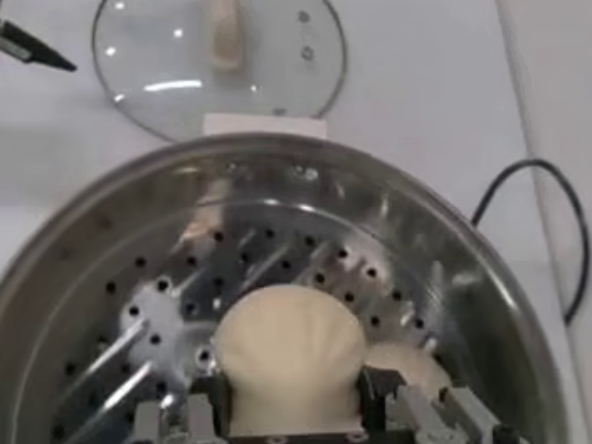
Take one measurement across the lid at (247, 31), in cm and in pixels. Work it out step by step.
Real size ≈ 28.0 cm
Endpoints: (94, 60), (337, 15)
Size in pixels = √((337 - 94)² + (60 - 15)²) = 247 px
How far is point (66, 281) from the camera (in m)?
0.330
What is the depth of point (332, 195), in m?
0.362
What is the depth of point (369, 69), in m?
0.629
